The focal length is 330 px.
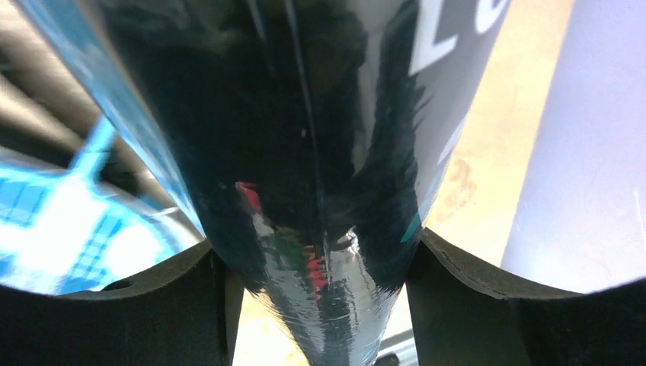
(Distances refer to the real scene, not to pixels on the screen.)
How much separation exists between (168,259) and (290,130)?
65 millimetres

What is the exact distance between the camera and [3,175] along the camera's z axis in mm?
168

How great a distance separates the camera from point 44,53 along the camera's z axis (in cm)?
16.9

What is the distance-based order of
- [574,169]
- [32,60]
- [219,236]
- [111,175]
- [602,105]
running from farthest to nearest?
[574,169] > [602,105] > [111,175] > [32,60] > [219,236]

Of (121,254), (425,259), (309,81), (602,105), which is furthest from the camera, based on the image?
(602,105)

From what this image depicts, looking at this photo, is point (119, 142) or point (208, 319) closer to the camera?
point (208, 319)

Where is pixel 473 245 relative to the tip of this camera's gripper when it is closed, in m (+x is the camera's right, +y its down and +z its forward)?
(0.175, 0.054, 0.246)

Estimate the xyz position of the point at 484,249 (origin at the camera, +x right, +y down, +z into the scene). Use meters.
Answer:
(0.193, 0.076, 0.410)

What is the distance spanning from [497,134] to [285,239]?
313 millimetres

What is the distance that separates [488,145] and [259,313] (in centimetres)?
27.5

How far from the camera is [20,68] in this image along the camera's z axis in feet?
0.531

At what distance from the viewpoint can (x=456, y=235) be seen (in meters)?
0.372

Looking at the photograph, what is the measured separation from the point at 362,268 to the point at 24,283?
0.788ft

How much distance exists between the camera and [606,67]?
29.9 cm

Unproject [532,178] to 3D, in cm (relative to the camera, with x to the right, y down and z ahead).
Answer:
(24.0, -1.1, 38.8)

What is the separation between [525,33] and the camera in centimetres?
27.6

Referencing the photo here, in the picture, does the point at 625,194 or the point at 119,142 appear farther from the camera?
the point at 625,194

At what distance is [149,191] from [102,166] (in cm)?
3.1

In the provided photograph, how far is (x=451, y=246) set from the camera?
106 mm

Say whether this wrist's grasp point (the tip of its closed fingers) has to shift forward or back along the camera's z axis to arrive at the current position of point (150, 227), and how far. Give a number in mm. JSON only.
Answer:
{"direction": "forward", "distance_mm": 64}

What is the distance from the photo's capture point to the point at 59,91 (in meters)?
0.176

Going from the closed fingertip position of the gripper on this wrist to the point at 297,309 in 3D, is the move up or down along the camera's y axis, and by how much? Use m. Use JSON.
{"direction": "down", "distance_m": 0.020}

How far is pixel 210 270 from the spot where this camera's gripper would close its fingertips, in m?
0.065

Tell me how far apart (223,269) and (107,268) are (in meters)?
0.169

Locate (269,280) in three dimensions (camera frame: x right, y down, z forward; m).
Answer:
(-0.015, 0.024, 0.085)

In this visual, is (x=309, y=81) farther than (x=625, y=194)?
No

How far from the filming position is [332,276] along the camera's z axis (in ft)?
0.261
